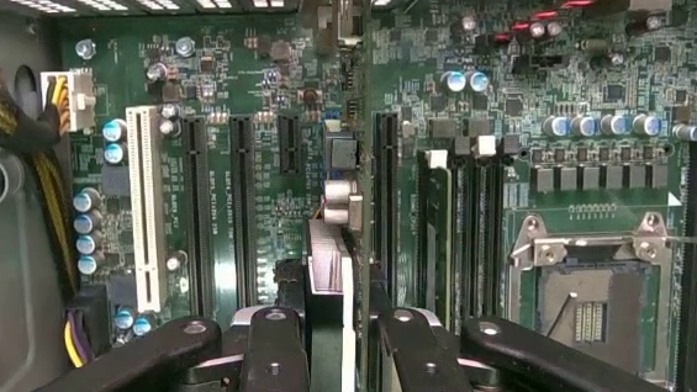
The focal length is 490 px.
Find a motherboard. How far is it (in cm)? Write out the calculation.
Pixel: (528, 158)
Opposite edges: (70, 137), (687, 186)
Size in pixels = √((687 - 70)² + (186 - 137)²) = 619 px
Physical size ≈ 27.6 cm
Distance = focal length × physical size / size in pixels = 490 × 27.6 / 619 = 21.8 cm
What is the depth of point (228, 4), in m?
0.186
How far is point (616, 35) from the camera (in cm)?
21.1
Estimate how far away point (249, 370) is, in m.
0.084
